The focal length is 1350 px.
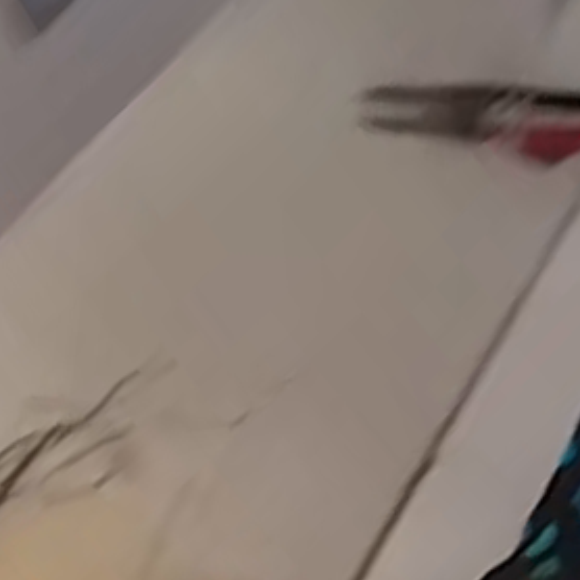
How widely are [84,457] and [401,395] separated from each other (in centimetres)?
8.6

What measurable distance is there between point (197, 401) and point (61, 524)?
4.9cm

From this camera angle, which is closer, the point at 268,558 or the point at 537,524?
the point at 537,524

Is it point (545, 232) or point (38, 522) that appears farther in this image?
point (545, 232)

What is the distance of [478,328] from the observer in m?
0.371

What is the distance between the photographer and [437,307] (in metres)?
0.374

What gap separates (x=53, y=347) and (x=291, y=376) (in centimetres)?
6.5

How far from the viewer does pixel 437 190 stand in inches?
15.38

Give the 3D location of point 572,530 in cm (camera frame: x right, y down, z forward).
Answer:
(5.9, 5.0, 27.7)

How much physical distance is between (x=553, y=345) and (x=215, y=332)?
0.092 m

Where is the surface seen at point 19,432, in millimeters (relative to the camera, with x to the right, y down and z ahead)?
(-72, 38, 362)

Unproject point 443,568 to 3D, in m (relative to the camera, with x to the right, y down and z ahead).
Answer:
(0.038, 0.068, 0.326)

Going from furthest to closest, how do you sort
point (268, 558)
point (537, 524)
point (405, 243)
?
point (405, 243)
point (268, 558)
point (537, 524)

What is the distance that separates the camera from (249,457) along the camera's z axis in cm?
35.8

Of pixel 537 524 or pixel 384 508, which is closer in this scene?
pixel 537 524

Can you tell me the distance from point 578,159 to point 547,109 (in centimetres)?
2.1

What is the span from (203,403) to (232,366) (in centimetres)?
1.3

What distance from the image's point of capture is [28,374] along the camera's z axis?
1.213 feet

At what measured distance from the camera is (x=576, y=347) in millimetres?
354

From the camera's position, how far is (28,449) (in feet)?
1.182

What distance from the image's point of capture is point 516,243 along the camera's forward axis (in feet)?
1.270

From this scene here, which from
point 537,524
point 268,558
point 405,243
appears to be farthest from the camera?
point 405,243

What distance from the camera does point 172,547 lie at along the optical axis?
34.5 centimetres
